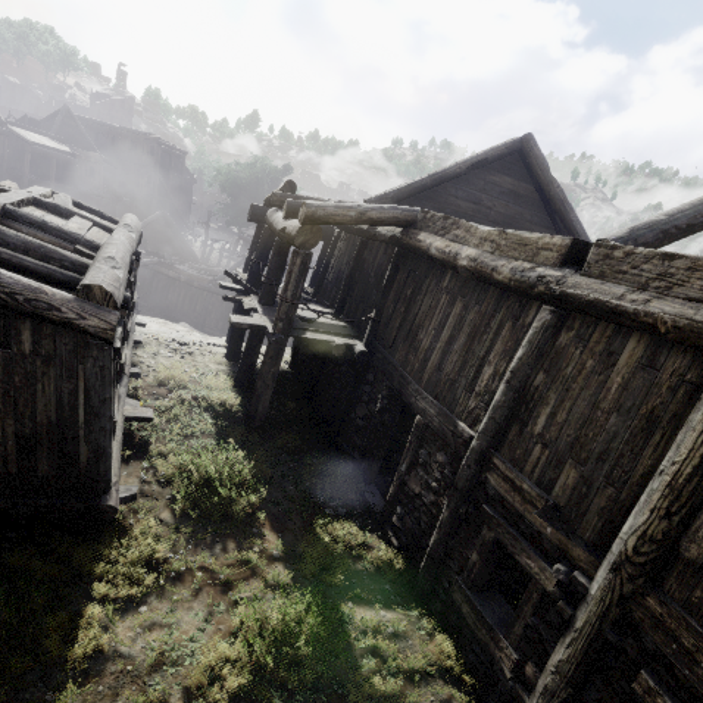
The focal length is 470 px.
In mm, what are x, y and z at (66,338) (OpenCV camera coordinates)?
(-3491, -138, 5686)

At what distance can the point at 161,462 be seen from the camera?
27.6 feet

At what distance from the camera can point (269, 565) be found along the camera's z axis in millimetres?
6822

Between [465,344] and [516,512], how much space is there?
9.23ft

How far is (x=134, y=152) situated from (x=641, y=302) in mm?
55228

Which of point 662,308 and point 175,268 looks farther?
point 175,268

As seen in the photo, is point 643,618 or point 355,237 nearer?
point 643,618

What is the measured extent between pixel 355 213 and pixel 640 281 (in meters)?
5.79

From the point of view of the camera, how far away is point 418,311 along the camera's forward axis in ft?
30.5

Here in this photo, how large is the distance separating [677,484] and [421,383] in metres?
4.70

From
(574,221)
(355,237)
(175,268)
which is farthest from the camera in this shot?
(175,268)

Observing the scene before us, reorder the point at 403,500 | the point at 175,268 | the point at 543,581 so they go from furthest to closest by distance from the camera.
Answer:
the point at 175,268 → the point at 403,500 → the point at 543,581

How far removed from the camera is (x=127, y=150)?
5029 centimetres

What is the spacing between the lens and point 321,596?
19.4 ft

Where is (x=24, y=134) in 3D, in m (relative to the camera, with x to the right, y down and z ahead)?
(-25.29, -16.56, 37.29)

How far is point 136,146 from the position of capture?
54697mm

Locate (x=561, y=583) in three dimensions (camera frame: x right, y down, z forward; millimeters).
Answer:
(2324, 2579, 5072)

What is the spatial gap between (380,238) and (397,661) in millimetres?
8683

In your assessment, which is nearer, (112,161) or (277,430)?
(277,430)

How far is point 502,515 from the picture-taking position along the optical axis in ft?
19.9

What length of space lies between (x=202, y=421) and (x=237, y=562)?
14.9 feet

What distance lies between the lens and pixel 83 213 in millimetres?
11156

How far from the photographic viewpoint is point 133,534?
6521mm
